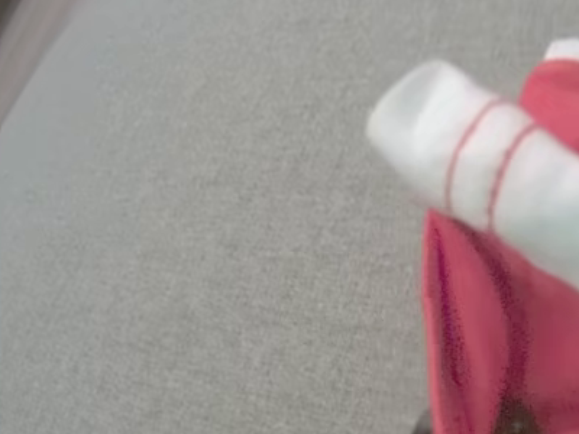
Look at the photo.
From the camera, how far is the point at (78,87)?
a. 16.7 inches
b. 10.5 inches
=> a
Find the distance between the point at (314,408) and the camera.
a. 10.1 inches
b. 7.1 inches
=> b
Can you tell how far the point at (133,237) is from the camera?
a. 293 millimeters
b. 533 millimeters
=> a
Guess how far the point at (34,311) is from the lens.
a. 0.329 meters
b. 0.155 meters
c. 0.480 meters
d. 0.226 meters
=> a
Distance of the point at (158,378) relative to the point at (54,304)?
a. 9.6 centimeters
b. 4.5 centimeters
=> a
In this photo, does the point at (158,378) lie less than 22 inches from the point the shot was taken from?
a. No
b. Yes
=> b
